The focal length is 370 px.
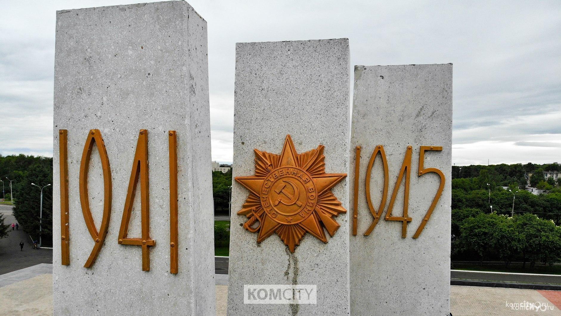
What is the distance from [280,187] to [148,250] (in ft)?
4.91

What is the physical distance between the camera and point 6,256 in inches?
939

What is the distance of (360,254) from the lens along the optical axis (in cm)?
537

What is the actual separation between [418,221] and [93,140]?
14.1ft

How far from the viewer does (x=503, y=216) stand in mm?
26172

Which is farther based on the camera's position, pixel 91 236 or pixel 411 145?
pixel 411 145

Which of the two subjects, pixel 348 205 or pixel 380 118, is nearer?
pixel 348 205

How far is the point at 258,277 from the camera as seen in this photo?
13.8 feet

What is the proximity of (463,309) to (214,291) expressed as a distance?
9.96 metres

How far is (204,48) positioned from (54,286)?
2694 mm

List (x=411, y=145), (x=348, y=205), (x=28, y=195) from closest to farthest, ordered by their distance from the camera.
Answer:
1. (x=348, y=205)
2. (x=411, y=145)
3. (x=28, y=195)

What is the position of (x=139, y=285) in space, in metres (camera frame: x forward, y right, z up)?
(3.27, -1.27, -1.14)

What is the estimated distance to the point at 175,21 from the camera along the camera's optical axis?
3.08 meters

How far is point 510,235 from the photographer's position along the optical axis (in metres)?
23.2

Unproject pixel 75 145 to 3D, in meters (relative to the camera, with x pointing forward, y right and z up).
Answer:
(3.38, -1.90, 0.11)

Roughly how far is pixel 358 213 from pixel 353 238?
373 mm

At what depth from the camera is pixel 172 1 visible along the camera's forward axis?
3080 mm

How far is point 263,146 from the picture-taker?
13.8 ft

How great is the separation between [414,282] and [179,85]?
14.2 ft

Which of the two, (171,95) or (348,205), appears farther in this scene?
(348,205)

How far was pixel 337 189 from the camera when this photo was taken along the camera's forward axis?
158 inches

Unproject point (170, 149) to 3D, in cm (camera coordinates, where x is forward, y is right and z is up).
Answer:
(309, -93, 7)

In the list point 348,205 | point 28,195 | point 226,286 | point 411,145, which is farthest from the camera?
point 28,195
